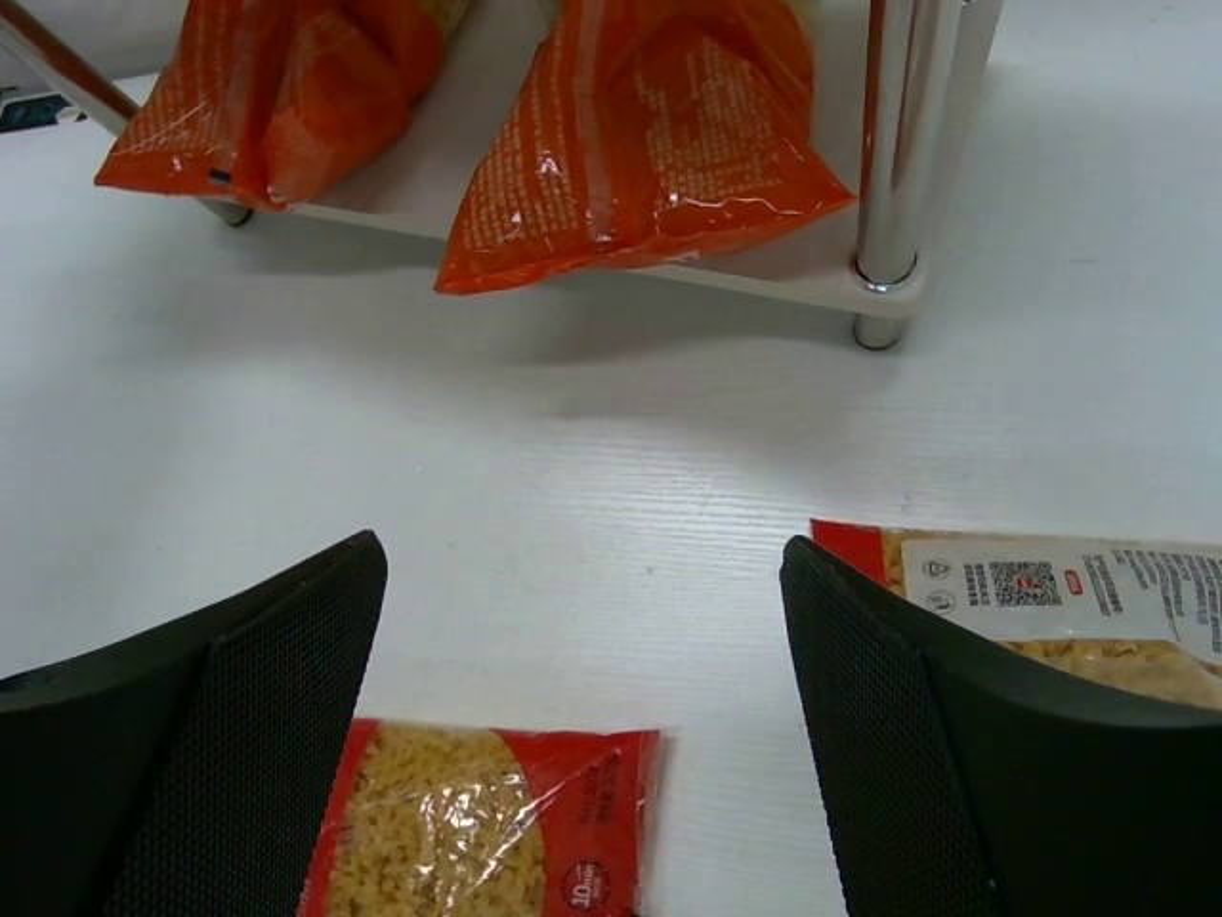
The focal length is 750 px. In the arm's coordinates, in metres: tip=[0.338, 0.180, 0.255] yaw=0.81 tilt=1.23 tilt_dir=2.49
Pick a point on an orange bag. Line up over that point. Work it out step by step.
Orange bag: pixel (652, 144)
Where the gripper would land: (736, 653)
Offset right in the image ~ -0.010 m
Offset up in the image ~ 0.199 m
Image right, in the arm's axes = (cos(yaw), sin(yaw)) = (cos(0.81), sin(0.81)) = (0.689, 0.724)
Image up, in the arm's axes = (-sin(yaw), cos(yaw)) = (-0.724, 0.689)
Move = offset right * image right + offset up * image up = -0.010 * (0.689, 0.724) + 0.199 * (-0.724, 0.689) = (-0.151, 0.130) m
Goal = tip + move = (0.338, 0.180) + (-0.151, 0.130) = (0.187, 0.310) m
Distance to move = sqrt((-0.151)**2 + 0.130**2) = 0.199 m
Lined up before the move (within 0.02 m)? 0.199 >= 0.02, so no
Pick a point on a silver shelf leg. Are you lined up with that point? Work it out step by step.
Silver shelf leg: pixel (913, 33)
Where the gripper would land: (736, 653)
Offset right in the image ~ 0.085 m
Offset up in the image ~ 0.163 m
Image right, in the arm's axes = (cos(yaw), sin(yaw)) = (cos(0.81), sin(0.81)) = (0.689, 0.724)
Image up, in the arm's axes = (-sin(yaw), cos(yaw)) = (-0.724, 0.689)
Move = offset right * image right + offset up * image up = 0.085 * (0.689, 0.724) + 0.163 * (-0.724, 0.689) = (-0.059, 0.174) m
Goal = tip + move = (0.338, 0.180) + (-0.059, 0.174) = (0.279, 0.354) m
Distance to move = sqrt((-0.059)**2 + 0.174**2) = 0.184 m
Lined up (within 0.02 m)? 0.184 >= 0.02, so no
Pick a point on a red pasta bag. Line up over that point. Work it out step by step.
Red pasta bag: pixel (451, 822)
Where the gripper would land: (736, 653)
Offset right in the image ~ -0.129 m
Offset up in the image ~ -0.078 m
Image right, in the arm's axes = (cos(yaw), sin(yaw)) = (cos(0.81), sin(0.81)) = (0.689, 0.724)
Image up, in the arm's axes = (-sin(yaw), cos(yaw)) = (-0.724, 0.689)
Move = offset right * image right + offset up * image up = -0.129 * (0.689, 0.724) + (-0.078) * (-0.724, 0.689) = (-0.032, -0.147) m
Goal = tip + move = (0.338, 0.180) + (-0.032, -0.147) = (0.306, 0.033) m
Distance to move = sqrt((-0.032)**2 + (-0.147)**2) = 0.150 m
Lined up before the move (within 0.02 m)? 0.150 >= 0.02, so no
